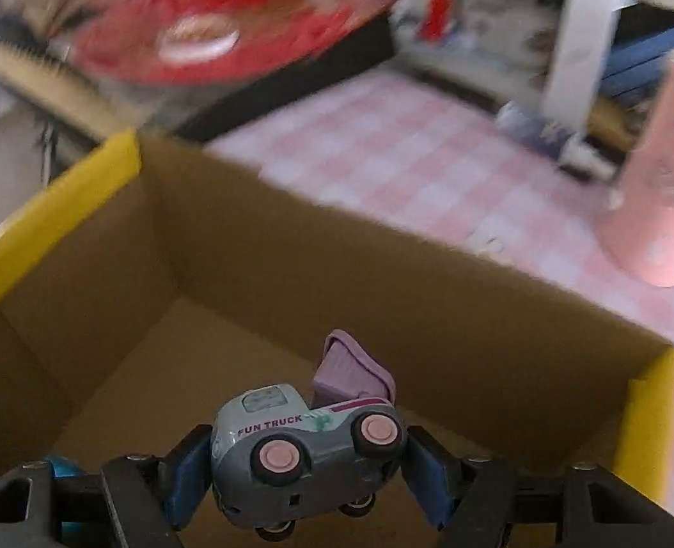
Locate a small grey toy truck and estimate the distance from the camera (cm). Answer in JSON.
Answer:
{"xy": [305, 454], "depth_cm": 10.5}

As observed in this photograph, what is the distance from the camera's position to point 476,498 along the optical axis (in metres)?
0.074

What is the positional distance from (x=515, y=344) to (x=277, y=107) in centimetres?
34.8

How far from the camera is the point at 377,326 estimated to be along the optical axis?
0.199m

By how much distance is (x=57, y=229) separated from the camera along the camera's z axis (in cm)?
17.7

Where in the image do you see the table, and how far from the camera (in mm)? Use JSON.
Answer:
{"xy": [452, 153], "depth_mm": 401}

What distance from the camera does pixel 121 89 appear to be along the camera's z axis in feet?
1.255

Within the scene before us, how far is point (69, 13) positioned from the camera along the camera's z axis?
625mm

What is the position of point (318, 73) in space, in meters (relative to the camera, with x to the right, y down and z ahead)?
(-0.016, -0.202, 0.451)

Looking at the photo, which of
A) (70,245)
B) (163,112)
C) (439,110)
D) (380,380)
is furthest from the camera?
(439,110)

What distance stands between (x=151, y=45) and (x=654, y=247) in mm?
489

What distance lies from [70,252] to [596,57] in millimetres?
427

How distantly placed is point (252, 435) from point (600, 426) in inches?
5.40

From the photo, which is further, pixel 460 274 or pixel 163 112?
pixel 163 112

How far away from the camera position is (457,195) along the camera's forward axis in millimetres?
362

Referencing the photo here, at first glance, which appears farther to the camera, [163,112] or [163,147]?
[163,112]

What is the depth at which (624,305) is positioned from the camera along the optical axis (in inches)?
11.59

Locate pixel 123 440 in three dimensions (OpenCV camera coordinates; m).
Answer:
(-0.111, 0.085, 0.219)

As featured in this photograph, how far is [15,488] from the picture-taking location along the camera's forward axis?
6.7 centimetres
